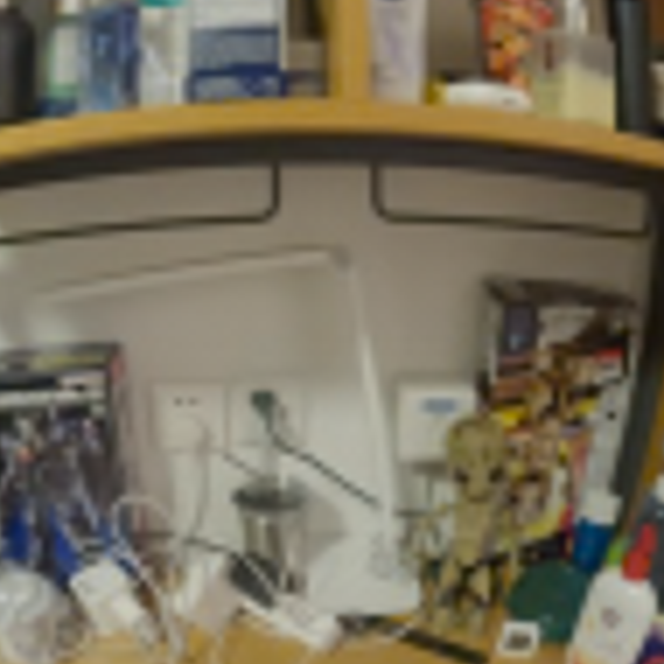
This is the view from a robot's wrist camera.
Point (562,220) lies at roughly 68.8 cm from the camera.
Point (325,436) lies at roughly 74.3 cm from the camera.
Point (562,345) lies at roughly 66.2 cm from the camera.
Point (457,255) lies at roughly 69.8 cm from the camera.
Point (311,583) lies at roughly 69.5 cm from the camera.
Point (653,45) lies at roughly 50.7 cm from the camera.
